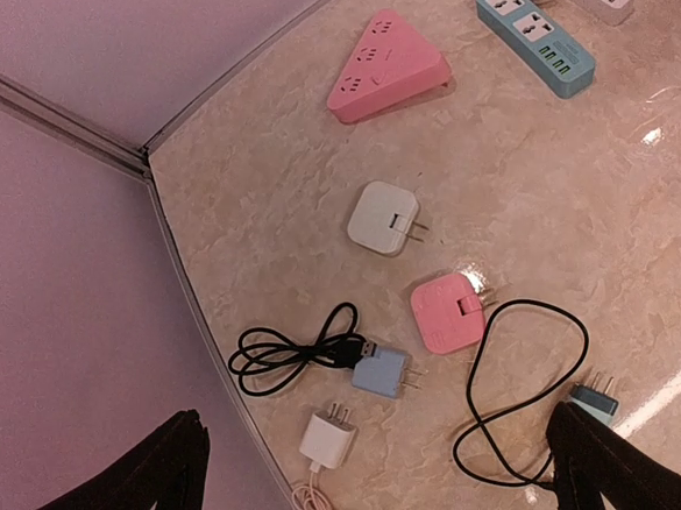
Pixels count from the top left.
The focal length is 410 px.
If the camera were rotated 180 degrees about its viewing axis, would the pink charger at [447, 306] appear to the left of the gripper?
Yes
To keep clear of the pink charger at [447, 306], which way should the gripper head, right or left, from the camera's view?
Left
